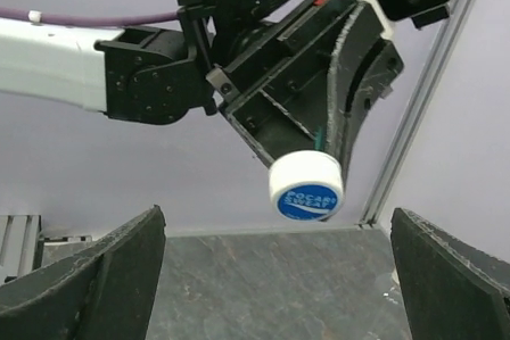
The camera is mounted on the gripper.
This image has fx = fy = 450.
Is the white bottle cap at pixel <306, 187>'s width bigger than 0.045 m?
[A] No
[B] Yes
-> [A]
